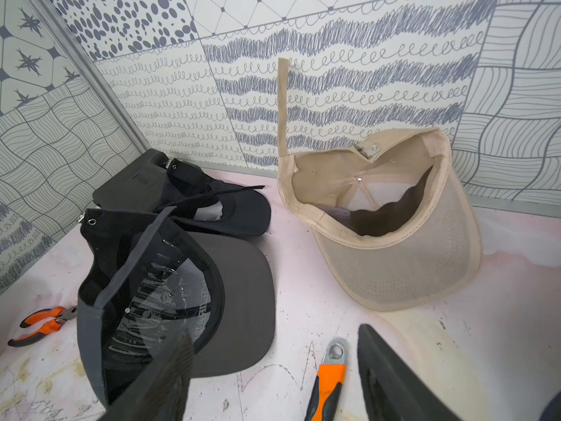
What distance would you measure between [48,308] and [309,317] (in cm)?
50.3

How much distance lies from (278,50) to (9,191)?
656mm

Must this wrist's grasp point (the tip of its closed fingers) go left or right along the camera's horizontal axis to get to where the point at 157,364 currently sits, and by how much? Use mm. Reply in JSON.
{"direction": "left", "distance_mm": 37}

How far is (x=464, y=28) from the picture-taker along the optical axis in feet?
0.885

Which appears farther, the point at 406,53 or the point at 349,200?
the point at 349,200

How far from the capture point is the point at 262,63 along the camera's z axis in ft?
1.298

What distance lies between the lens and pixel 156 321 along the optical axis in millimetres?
352

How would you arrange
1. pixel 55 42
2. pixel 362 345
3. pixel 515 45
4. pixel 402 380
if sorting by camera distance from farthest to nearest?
1. pixel 55 42
2. pixel 515 45
3. pixel 362 345
4. pixel 402 380

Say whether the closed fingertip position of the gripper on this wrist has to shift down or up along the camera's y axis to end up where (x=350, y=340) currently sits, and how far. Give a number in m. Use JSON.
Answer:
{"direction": "down", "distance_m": 0.100}

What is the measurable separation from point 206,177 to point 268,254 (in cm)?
23.0

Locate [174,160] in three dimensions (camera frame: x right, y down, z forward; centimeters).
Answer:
(-21.1, -9.2, 45.7)

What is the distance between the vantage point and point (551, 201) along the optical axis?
0.363 m

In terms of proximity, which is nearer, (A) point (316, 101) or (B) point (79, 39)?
(A) point (316, 101)

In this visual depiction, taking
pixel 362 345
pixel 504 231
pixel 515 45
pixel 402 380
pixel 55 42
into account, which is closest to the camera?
pixel 402 380

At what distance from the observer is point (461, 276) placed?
11.03 inches

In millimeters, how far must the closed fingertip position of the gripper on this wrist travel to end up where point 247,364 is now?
224

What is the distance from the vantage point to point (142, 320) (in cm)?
34.6

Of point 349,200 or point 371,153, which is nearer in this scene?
point 371,153

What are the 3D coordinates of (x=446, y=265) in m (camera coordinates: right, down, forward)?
(0.197, 0.060, 0.288)

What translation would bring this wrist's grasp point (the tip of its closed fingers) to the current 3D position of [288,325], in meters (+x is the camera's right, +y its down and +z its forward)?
(0.014, 0.096, 0.229)

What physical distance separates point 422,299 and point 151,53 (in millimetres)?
634

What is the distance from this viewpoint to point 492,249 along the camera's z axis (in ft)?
1.077

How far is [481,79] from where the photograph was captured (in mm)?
296

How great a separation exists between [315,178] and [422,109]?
180 mm

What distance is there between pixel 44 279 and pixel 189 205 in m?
0.387

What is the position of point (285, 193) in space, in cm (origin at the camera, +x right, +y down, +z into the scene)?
(0.8, -2.6, 38.0)

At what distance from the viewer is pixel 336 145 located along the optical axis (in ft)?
1.464
